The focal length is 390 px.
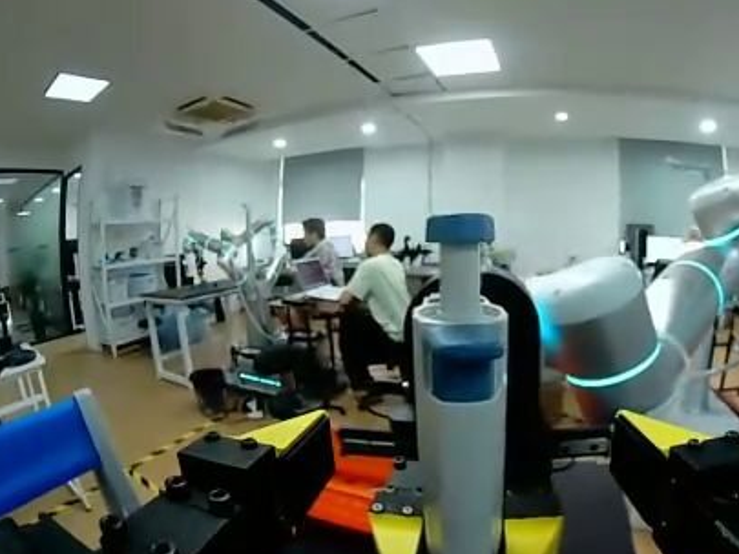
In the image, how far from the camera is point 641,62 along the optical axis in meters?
2.214

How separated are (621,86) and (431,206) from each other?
3.060 m

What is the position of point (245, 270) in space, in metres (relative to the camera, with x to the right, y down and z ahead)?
(-0.991, -0.047, 2.962)

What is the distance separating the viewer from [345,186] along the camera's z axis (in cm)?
598.3

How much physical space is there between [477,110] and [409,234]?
217.1cm

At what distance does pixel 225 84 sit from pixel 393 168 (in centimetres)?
301.7

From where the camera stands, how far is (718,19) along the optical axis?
125.0 centimetres

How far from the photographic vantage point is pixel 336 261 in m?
3.210

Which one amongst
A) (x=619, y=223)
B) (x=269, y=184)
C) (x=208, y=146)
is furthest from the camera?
(x=269, y=184)

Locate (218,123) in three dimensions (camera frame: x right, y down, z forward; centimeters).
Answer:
(-196.9, -183.6, 428.2)

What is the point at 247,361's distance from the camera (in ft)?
9.216

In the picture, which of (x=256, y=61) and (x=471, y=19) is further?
(x=256, y=61)

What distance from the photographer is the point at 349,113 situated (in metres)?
4.090

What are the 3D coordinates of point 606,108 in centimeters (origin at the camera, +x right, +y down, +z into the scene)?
(236.4, -180.5, 319.4)

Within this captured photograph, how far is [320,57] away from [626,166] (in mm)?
4131

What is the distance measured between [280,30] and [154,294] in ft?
7.547

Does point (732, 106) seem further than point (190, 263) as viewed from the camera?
No

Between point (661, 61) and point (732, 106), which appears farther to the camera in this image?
point (732, 106)

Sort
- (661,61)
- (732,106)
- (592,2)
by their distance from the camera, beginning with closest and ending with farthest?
(592,2) → (661,61) → (732,106)

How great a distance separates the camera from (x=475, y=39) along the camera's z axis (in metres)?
2.425

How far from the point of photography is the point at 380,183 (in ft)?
18.764

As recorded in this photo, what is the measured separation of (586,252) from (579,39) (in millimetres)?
3177

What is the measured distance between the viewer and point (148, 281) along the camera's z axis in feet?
14.040
